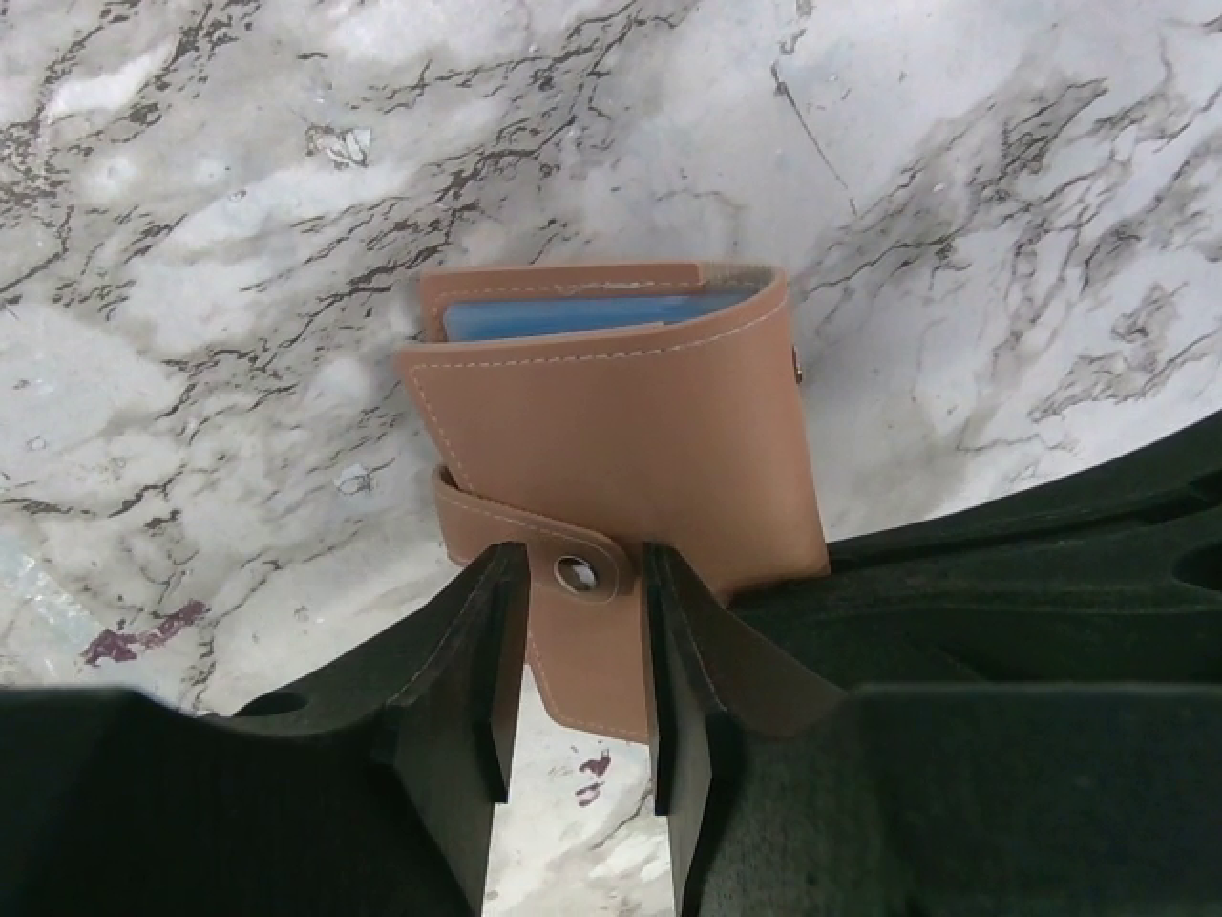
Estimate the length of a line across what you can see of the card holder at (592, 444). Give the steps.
Physical span ≈ 7.5 cm
Opposite edges: (442, 521), (809, 465)
Span in pixels = √((809 - 442)² + (521 - 465)²) = 371 px
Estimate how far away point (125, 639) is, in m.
0.159
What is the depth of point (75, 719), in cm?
3.3
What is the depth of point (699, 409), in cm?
12.4
